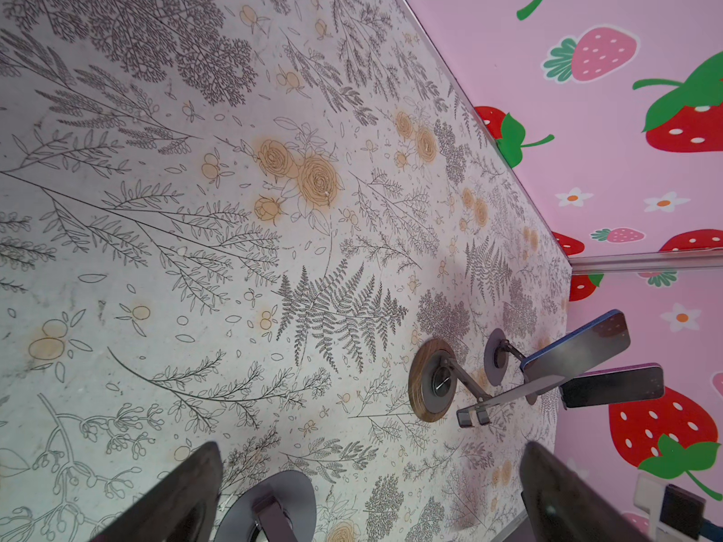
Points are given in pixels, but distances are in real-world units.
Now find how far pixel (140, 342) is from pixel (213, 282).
53 millimetres
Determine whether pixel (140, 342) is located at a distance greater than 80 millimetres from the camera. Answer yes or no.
yes
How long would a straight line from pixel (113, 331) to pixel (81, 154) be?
94 millimetres
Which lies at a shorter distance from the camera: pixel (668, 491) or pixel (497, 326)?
pixel (668, 491)
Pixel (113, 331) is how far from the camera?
182 millimetres
